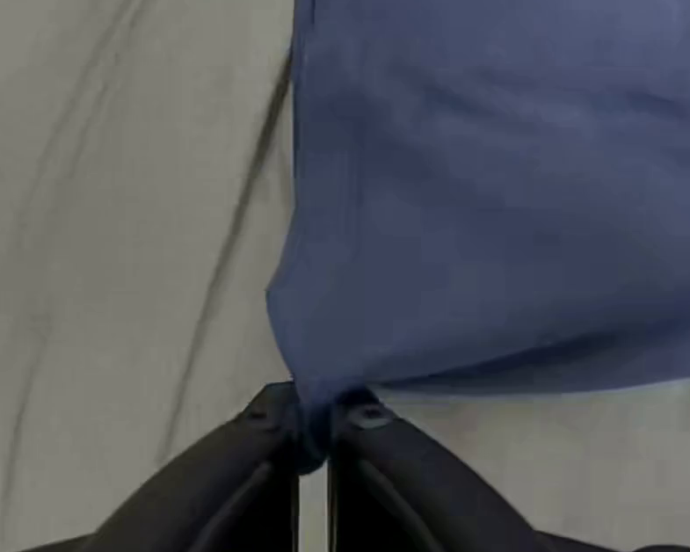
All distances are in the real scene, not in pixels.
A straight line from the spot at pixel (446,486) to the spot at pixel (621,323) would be 0.115m long.
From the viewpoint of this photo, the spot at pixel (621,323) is 0.159m away.
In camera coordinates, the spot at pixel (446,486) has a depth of 0.076m.
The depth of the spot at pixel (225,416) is 0.157m.
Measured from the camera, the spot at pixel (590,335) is 0.159m away.
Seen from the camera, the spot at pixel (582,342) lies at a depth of 0.160m.
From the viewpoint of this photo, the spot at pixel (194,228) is 0.174m away.
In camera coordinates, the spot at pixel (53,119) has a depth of 0.185m.
